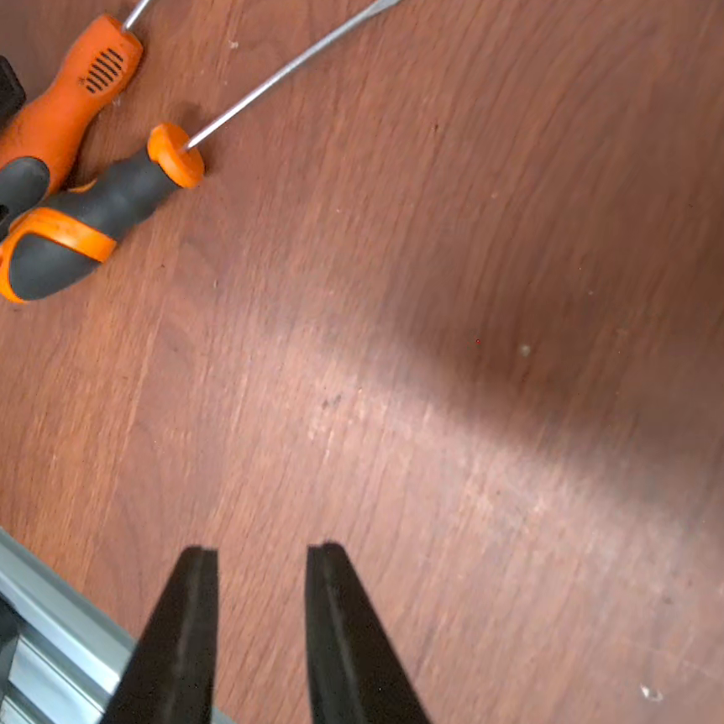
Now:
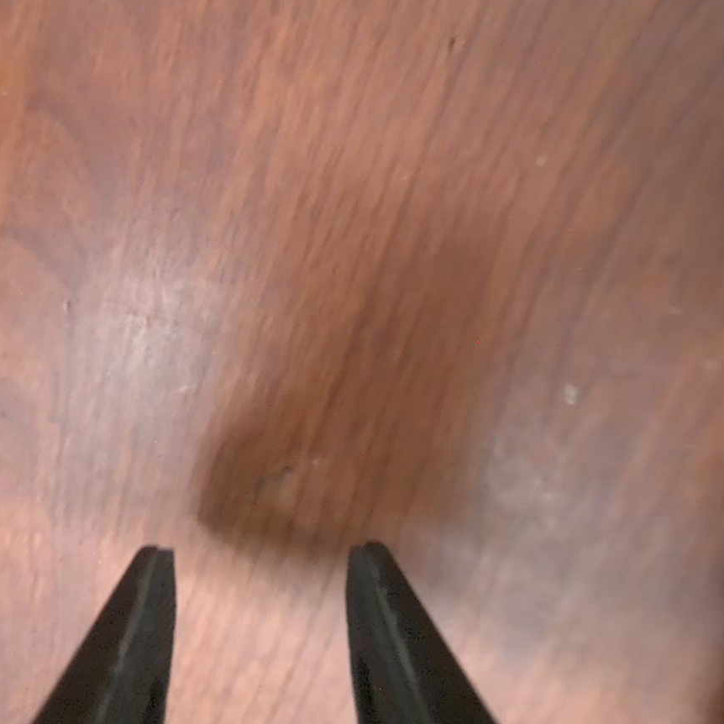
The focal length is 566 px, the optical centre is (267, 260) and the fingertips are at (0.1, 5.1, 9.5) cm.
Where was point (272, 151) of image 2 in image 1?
[334, 191]
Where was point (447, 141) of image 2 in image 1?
[436, 183]
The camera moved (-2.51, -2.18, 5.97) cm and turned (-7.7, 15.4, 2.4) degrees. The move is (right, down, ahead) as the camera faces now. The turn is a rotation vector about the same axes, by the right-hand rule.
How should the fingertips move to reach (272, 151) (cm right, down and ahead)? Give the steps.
Same point in image 1: (334, 191)
Lens distortion: small
Corrected for the turn = (334, 191) rotated by (7.7, -15.4, -2.4) degrees = (176, 111)
Shift in x = 176 - 272 = -96 px
Pixels from centre = 176 - 267 = -91 px
Depth = (focal length · move right - pixels from centre · move ahead) / shift = (566 · (-2.51) - (-91) · 5.97) / (-96) = (-1420.66 - (-543.27)) / (-96) = -877.39 / (-96) = 9.1 cm
Right of the camera ≈ 0.1 cm
Down from the camera ≈ -1.6 cm
From the fingertips = (right, down, depth) - fingertips = (0.1, -1.6, 9.1) - (0.1, 5.1, 9.5) = (0.0, -6.7, -0.4) cm
Is that point where the fingertips would close? no
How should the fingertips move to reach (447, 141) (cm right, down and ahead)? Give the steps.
Same point in image 1: (436, 183)
Lens distortion: small
Corrected for the turn = (436, 183) rotated by (7.7, -15.4, -2.4) degrees = (276, 104)
Shift in x = 276 - 447 = -171 px
Pixels from centre = 276 - 267 = 9 px
Depth = (focal length · move right - pixels from centre · move ahead) / shift = (566 · (-2.51) - 9 · 5.97) / (-171) = (-1420.66 - 53.73) / (-171) = -1474.39 / (-171) = 8.6 cm
Right of the camera = (x - centre x) · depth / focal length = (447 - 267) · 8.6 / 566 = 2.7 cm
Down from the camera = (y - centre y) · depth / focal length = (141 - 260) · 8.6 / 566 = -1.8 cm
From the fingertips = (right, down, depth) - fingertips = (2.7, -1.8, 8.6) - (0.1, 5.1, 9.5) = (2.6, -6.9, -0.9) cm
Is that point where the fingertips would close? no
